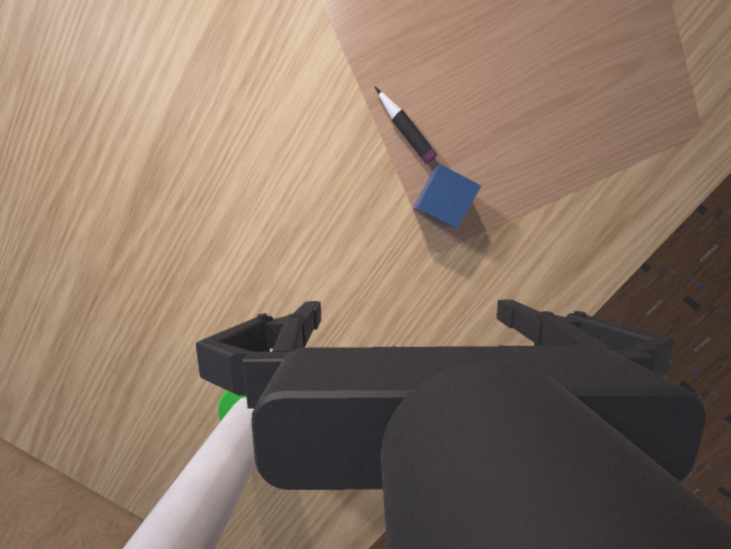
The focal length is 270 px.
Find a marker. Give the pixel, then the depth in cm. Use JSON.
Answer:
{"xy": [408, 129], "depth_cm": 25.2}

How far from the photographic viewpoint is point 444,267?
29.1cm

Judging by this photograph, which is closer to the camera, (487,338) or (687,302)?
(487,338)

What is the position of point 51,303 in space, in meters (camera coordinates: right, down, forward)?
(-0.379, 0.035, 0.326)

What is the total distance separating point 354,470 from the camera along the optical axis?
6.4 centimetres

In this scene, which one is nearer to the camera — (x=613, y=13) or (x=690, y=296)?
(x=613, y=13)

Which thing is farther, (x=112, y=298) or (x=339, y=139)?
(x=112, y=298)

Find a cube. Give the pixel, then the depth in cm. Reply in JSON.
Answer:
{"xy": [447, 196], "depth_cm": 23.7}

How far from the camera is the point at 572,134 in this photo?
258 mm

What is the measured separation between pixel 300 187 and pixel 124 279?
0.235 meters

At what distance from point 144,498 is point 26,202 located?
409 millimetres

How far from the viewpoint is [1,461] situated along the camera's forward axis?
0.564 m

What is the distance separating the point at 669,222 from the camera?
26.9 cm

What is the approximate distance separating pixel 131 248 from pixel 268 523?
40.5 cm

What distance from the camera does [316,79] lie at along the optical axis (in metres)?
0.261

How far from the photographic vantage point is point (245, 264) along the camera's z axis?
0.303 metres

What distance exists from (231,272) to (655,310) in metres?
1.322

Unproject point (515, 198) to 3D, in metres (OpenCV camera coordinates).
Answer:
(0.151, -0.076, 0.272)

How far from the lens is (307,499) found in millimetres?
366
